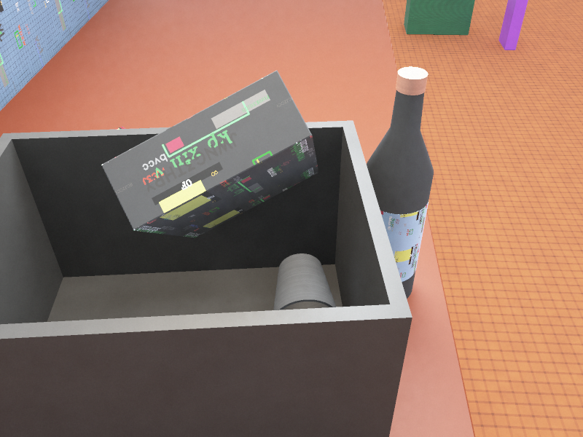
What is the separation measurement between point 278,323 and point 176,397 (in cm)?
12.1

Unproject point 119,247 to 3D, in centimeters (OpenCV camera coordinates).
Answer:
(-22.6, 3.8, 72.7)

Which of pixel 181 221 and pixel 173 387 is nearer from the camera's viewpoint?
pixel 173 387

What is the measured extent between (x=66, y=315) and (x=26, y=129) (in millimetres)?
531

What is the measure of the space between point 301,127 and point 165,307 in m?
0.376

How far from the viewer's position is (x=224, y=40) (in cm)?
142.5

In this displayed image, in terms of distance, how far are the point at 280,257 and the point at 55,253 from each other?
0.296 m

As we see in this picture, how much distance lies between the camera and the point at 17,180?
628mm

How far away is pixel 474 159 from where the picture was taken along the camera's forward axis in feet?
7.953

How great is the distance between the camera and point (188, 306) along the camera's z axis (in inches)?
28.00

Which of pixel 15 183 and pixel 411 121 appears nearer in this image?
pixel 411 121

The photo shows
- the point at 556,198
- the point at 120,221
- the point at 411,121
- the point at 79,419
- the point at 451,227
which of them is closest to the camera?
the point at 79,419

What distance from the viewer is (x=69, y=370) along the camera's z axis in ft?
1.402

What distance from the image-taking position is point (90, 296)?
0.727 meters

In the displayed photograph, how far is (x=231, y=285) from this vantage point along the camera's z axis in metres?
0.740

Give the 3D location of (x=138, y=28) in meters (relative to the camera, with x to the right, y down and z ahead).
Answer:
(-0.413, -0.516, 1.499)

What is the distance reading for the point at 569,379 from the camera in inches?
61.00
